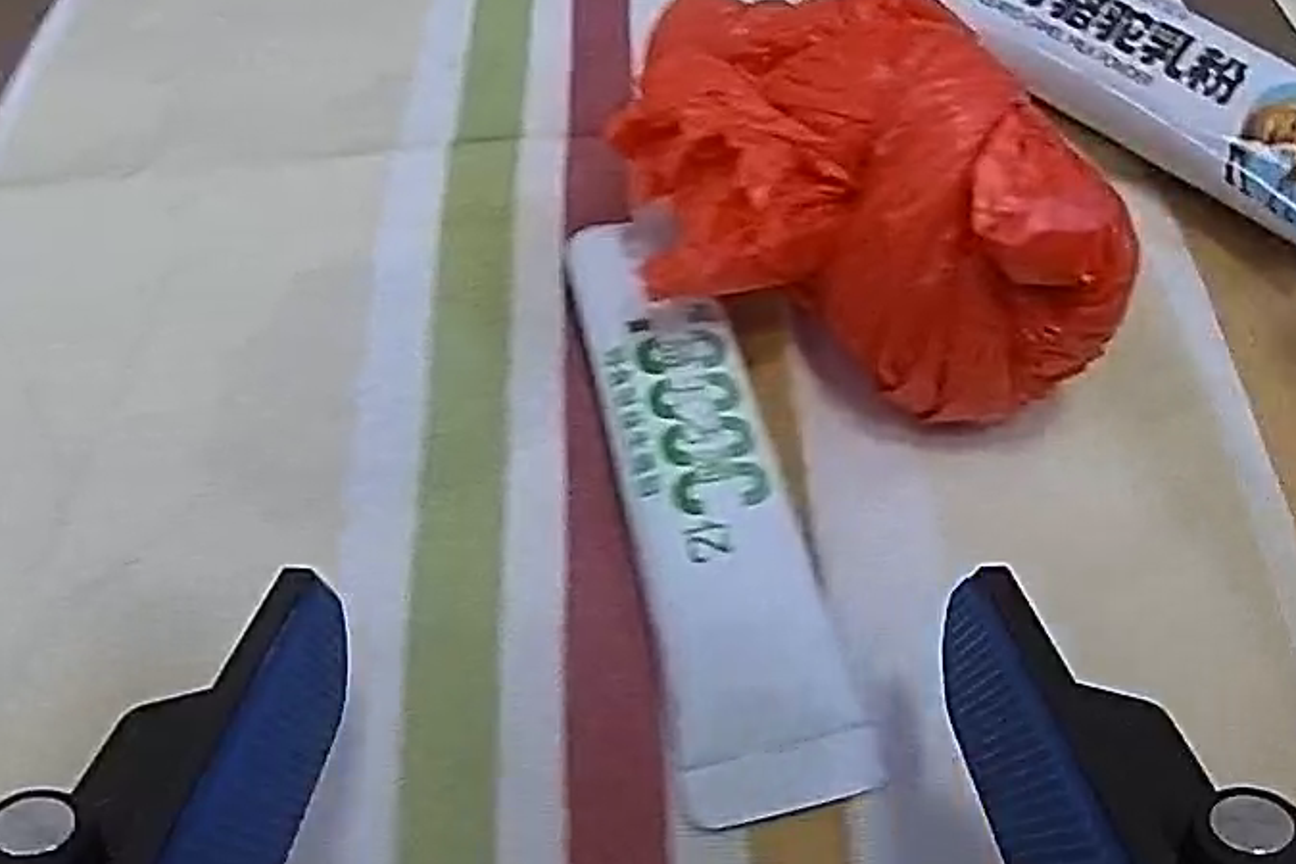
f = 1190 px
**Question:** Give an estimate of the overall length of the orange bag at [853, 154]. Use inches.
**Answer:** Around 2.9 inches.

